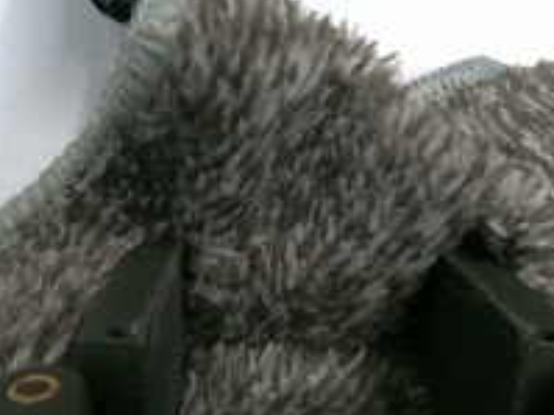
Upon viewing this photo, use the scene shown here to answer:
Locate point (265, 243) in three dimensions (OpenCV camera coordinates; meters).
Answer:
(-0.002, 0.006, 0.093)

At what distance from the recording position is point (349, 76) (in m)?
0.090

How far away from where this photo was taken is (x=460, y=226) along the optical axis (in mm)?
92

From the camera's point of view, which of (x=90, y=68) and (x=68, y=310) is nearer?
(x=68, y=310)

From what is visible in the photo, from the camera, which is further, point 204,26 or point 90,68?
point 90,68

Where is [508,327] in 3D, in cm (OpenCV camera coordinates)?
(2.8, 1.5, 7.4)

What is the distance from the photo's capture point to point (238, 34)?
8.6 cm

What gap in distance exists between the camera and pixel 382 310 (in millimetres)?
94

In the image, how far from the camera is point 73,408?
0.061m

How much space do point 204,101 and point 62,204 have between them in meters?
0.028

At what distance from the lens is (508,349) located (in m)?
0.073

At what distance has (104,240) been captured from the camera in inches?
3.66

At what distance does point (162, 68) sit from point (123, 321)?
35 mm

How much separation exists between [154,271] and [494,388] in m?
0.047

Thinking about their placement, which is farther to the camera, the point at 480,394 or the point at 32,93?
the point at 32,93

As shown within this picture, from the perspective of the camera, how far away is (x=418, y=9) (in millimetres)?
148

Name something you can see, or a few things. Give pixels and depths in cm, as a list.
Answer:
- cloth (329, 190): 9.2 cm

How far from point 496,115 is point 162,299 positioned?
0.249 feet
